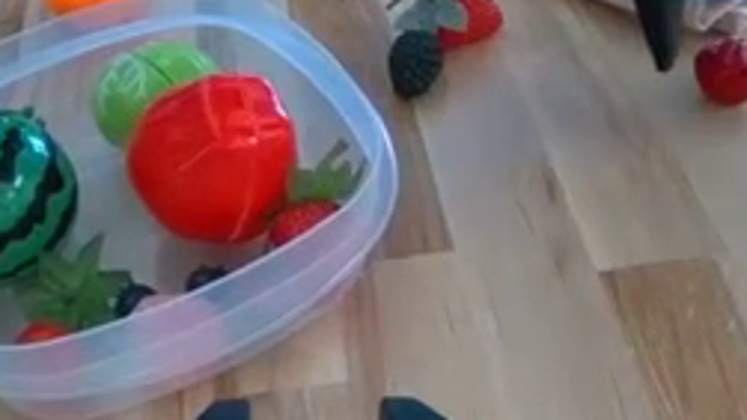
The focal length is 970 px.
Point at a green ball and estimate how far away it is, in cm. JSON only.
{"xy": [153, 67], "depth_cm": 35.5}
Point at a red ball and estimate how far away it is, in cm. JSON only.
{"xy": [212, 141], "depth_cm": 30.4}
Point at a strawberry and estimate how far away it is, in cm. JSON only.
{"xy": [450, 13], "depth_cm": 39.3}
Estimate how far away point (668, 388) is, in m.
0.283
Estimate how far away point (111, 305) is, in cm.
31.6
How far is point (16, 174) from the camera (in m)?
0.307
